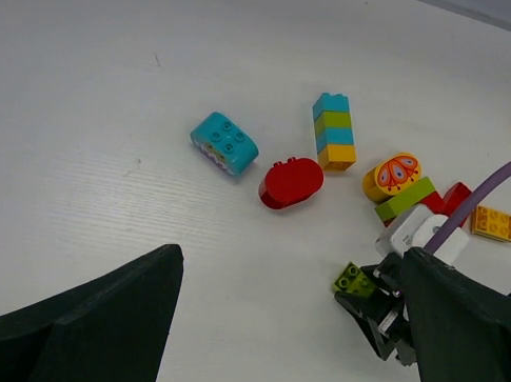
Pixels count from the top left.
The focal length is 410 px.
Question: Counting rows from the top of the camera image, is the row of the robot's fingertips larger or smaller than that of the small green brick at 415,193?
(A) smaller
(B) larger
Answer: (B) larger

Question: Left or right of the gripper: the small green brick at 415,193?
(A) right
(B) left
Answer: (A) right

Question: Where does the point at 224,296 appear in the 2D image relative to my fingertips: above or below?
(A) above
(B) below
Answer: (B) below

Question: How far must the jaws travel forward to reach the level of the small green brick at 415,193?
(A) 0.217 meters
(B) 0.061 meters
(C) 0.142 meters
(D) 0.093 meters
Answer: (A) 0.217 meters

